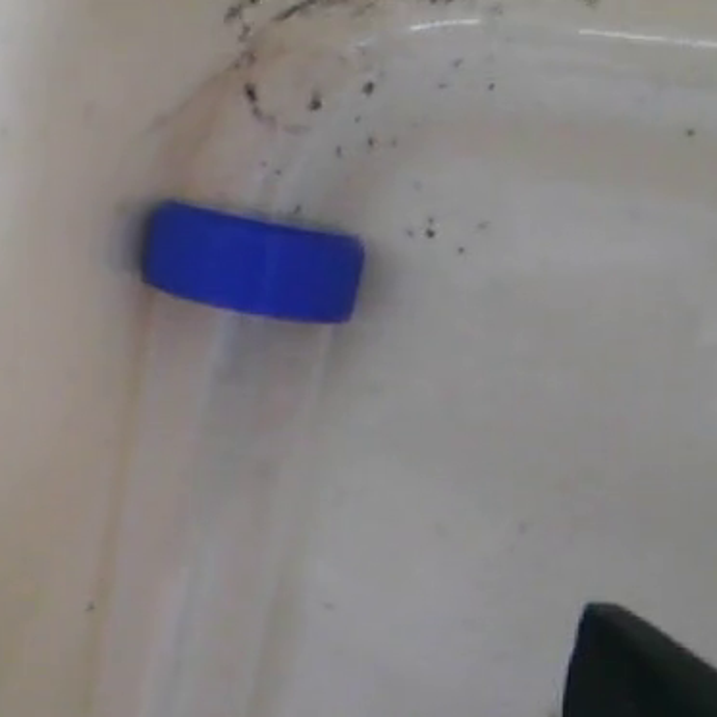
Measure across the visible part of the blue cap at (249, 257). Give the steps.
Real span: about 1.3 cm
Opposite edges: (239, 313), (257, 219)
Span in pixels = sqrt((257 - 239)^2 + (313 - 219)^2) = 96 px
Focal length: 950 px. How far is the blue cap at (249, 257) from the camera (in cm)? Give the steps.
Distance = focal length * real span / span in pixels = 950 * 1.3 / 96 = 12.9 cm
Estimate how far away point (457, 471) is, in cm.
15.1
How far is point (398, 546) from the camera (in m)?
0.156
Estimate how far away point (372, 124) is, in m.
0.150
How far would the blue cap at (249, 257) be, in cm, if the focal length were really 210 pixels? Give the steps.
Distance = focal length * real span / span in pixels = 210 * 1.3 / 96 = 2.8 cm
